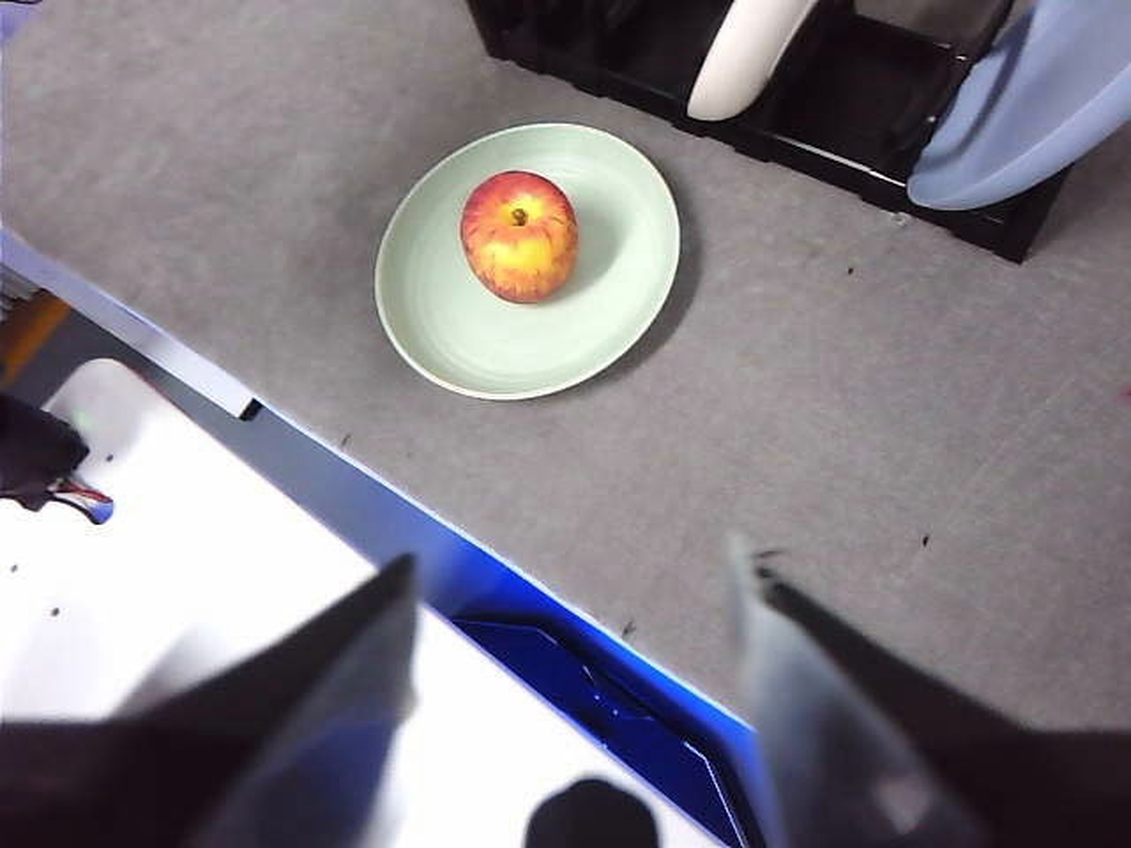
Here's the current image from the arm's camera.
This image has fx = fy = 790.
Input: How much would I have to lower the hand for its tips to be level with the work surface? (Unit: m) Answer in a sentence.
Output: The tips are 0.305 m up.
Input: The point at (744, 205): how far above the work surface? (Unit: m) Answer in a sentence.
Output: It's 0.000 m up.
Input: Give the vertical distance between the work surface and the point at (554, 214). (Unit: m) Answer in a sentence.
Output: Its height is 0.061 m.
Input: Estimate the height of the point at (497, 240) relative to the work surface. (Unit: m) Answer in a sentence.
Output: Its height is 0.068 m.
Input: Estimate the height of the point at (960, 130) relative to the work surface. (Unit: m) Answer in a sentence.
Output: It's 0.023 m up.
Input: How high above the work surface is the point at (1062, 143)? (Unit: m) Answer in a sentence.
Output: Its height is 0.135 m.
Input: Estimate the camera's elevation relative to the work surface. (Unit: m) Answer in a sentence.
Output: The camera is at 0.436 m.
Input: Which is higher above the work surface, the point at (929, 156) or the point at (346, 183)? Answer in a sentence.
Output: It's the point at (929, 156).
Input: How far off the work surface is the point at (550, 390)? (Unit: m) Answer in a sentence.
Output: It's 0.020 m up.
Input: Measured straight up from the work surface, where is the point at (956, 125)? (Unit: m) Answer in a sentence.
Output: It's 0.022 m up.
